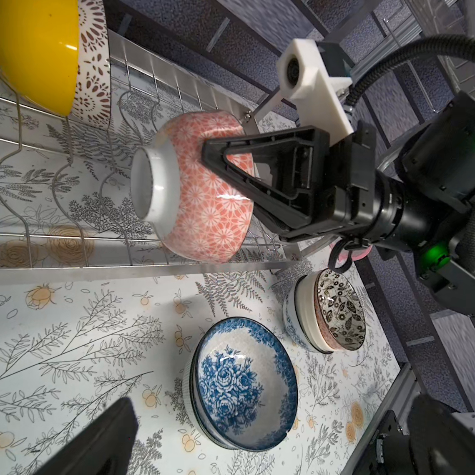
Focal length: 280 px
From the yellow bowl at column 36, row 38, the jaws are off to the right as seen in the photo.
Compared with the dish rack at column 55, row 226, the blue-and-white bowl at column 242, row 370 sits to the right in the photo.
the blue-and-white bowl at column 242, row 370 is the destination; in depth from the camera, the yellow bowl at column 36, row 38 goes farther
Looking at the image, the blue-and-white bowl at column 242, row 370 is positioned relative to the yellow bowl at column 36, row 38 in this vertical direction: down.
